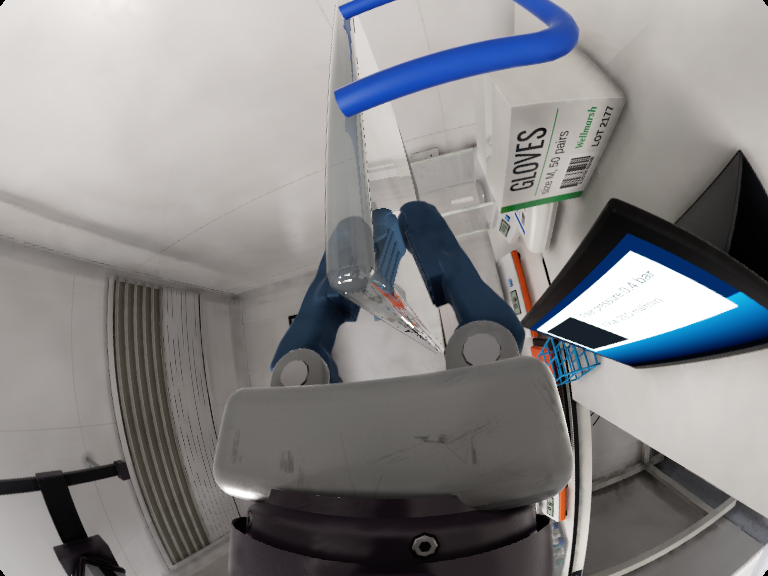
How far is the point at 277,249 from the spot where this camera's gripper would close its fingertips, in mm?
1279

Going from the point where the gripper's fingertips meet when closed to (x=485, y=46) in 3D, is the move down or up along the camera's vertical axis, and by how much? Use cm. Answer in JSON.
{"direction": "up", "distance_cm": 4.0}

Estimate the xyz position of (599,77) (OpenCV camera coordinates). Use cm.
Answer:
(23.8, -23.3, 19.1)

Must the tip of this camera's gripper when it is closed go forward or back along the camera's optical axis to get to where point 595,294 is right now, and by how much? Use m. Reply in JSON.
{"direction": "forward", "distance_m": 0.045}

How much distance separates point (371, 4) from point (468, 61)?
0.102 meters

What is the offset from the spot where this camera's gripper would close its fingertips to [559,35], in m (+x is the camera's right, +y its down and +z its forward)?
(0.047, -0.046, -0.074)

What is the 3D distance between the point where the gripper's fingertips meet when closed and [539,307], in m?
0.202

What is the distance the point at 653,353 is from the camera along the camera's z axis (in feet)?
0.655

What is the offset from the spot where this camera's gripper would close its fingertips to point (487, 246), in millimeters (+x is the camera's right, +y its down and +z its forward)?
(560, -201, 1359)

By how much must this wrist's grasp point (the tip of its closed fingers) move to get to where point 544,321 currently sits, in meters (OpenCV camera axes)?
(0.176, 0.062, 0.162)

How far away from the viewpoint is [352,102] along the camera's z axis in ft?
0.227

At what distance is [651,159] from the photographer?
0.183 m

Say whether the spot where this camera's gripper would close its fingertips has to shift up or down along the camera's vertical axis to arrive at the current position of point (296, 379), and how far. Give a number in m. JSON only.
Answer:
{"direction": "down", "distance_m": 0.050}

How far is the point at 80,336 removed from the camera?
2.472 ft

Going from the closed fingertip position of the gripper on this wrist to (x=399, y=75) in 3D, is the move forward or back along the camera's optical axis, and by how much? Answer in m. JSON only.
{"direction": "back", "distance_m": 0.058}

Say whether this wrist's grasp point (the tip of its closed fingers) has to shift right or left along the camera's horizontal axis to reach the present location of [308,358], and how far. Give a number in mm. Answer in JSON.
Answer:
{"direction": "left", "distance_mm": 23}

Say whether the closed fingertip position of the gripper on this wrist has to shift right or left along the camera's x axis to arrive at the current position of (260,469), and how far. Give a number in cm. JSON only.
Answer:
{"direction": "left", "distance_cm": 2.5}

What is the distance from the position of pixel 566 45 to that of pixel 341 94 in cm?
6.8

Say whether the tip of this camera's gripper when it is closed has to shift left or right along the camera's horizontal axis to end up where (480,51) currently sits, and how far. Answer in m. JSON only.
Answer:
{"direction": "right", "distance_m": 0.024}
